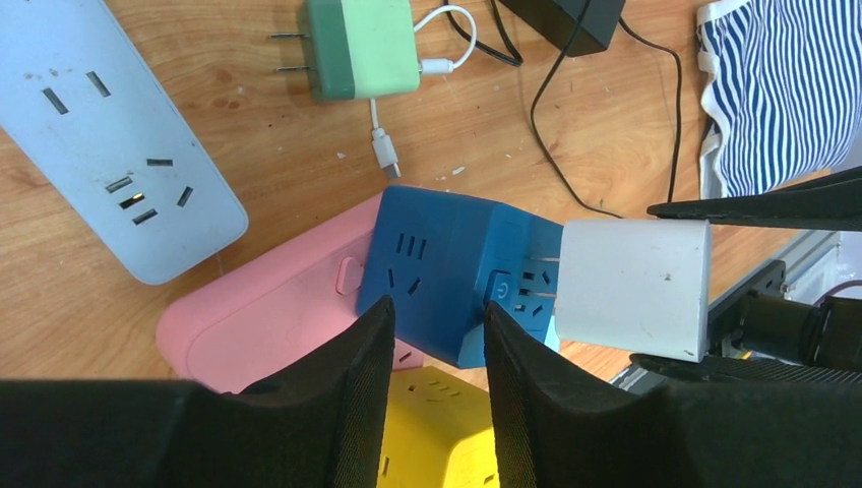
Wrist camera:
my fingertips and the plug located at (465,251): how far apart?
Approx. 0.8 in
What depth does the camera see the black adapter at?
Approx. 9.7 in
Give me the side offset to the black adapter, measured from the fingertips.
2.5 in right
